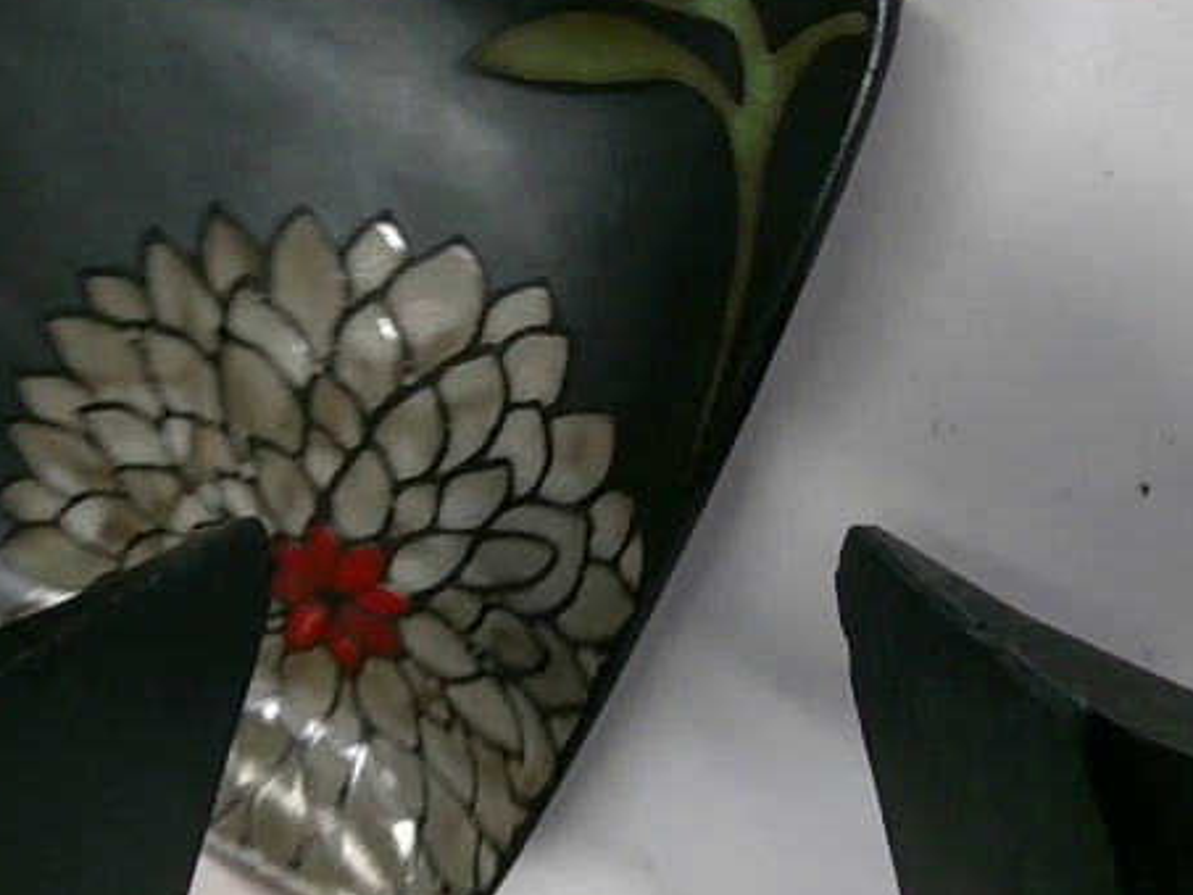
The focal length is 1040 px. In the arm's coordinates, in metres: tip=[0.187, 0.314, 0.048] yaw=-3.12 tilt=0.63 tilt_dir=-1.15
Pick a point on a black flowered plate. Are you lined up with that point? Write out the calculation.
Black flowered plate: at (341, 167)
Spot straight below the gripper: (597, 487)
Offset right in the picture ≈ -0.043 m
Offset up in the picture ≈ 0.051 m
Picture right, in the arm's axes = (cos(yaw), sin(yaw)) = (cos(-3.12), sin(-3.12)) = (-1.000, -0.022)
Picture up, in the arm's axes = (-sin(yaw), cos(yaw)) = (0.022, -1.000)
Move = offset right * picture right + offset up * picture up = -0.043 * (-1.000, -0.022) + 0.051 * (0.022, -1.000) = (0.044, -0.050) m
Target = tip + move = (0.187, 0.314) + (0.044, -0.050) = (0.231, 0.264) m
Distance to move = sqrt(0.044^2 + (-0.050)^2) = 0.067 m
Lined up (within 0.02 m)? 0.067 >= 0.02, so no
